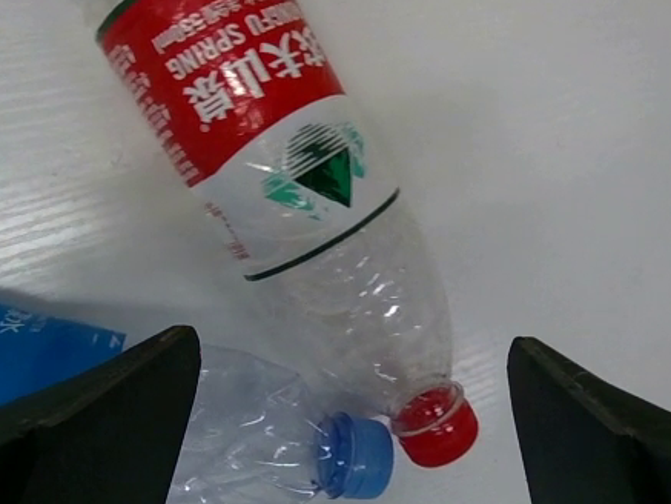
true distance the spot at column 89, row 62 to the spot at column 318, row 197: 0.10 m
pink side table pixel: not visible
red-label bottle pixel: column 260, row 135
